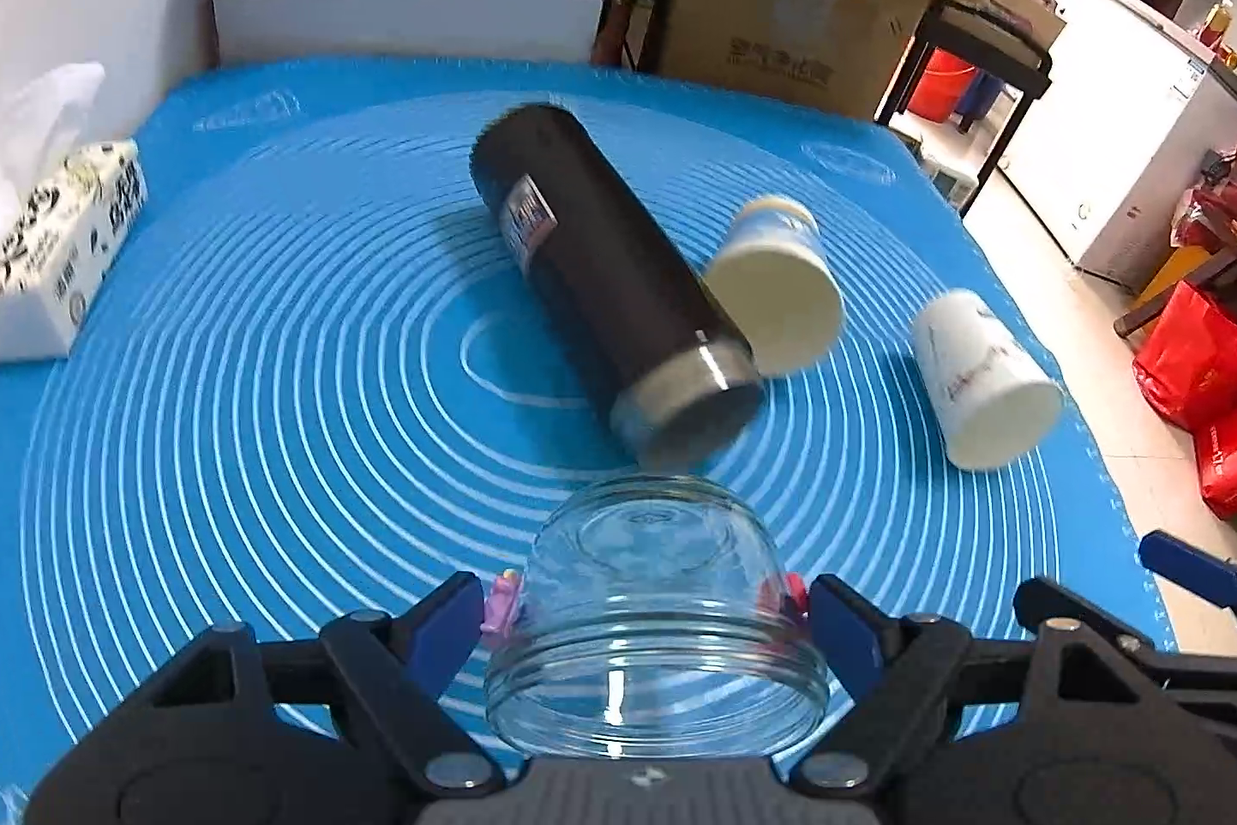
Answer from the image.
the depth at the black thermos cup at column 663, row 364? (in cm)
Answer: I'd say 22.2 cm.
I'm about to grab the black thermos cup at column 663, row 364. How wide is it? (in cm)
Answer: It measures about 5.9 cm.
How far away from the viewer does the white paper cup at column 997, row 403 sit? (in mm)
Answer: Somewhere near 268 mm.
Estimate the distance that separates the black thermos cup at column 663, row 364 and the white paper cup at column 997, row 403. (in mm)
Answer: Around 165 mm.
